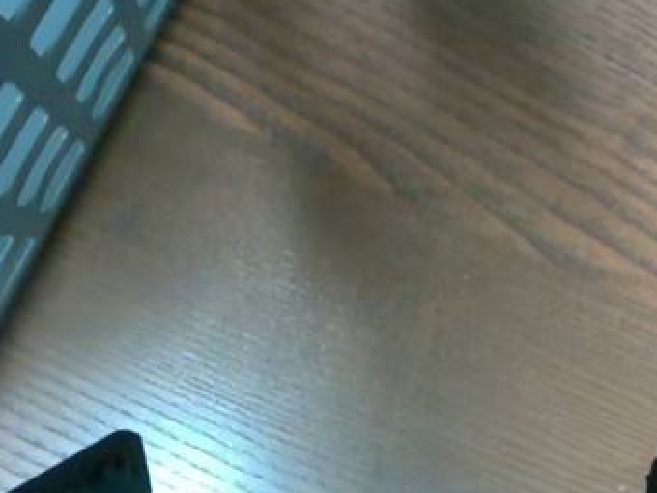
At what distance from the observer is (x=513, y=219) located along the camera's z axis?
28.3 centimetres

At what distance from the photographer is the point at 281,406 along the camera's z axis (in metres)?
0.270

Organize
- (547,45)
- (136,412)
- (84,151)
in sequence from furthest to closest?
(547,45)
(136,412)
(84,151)

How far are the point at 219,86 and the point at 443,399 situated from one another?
0.556ft

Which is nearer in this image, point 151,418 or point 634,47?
point 151,418

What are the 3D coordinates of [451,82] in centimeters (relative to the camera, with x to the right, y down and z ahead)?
(5.7, -7.6, 28.7)

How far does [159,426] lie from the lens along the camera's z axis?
0.268 meters

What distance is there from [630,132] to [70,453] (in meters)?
0.287

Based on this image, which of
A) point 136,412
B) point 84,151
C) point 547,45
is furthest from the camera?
point 547,45

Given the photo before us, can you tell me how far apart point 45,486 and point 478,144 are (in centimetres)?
24.3

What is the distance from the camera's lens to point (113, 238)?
0.896ft

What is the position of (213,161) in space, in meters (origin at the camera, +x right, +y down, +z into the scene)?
(-0.049, -0.037, 0.278)

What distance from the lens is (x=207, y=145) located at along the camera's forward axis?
278mm

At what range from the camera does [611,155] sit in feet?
0.944

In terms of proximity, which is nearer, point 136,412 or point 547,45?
point 136,412

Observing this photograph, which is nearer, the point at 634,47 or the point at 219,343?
the point at 219,343

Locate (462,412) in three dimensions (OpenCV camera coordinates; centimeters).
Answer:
(6.0, 7.4, 27.4)

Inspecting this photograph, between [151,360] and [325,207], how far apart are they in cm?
9.7

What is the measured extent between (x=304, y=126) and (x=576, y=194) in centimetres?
13.0

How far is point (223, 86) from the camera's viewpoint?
0.281 m

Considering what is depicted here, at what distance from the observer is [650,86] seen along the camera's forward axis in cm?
29.2

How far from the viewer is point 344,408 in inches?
10.70

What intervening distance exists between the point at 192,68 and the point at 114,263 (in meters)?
0.090
